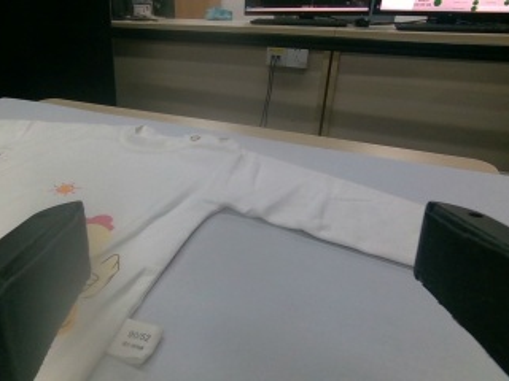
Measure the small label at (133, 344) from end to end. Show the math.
True span ≈ 2.1 cm
Endpoints: (124, 360), (145, 325)
Span in pixels = √((145 − 124)² + (360 − 325)²) = 41 px
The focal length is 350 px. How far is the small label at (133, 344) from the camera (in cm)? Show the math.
Depth = focal length × true span ÷ span in pixels = 350 × 2.1 ÷ 41 = 17.9 cm
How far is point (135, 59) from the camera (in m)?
1.68
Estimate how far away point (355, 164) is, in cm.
38.8
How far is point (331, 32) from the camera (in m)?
1.30
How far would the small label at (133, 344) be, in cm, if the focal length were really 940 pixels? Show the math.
Depth = focal length × true span ÷ span in pixels = 940 × 2.1 ÷ 41 = 48.1 cm
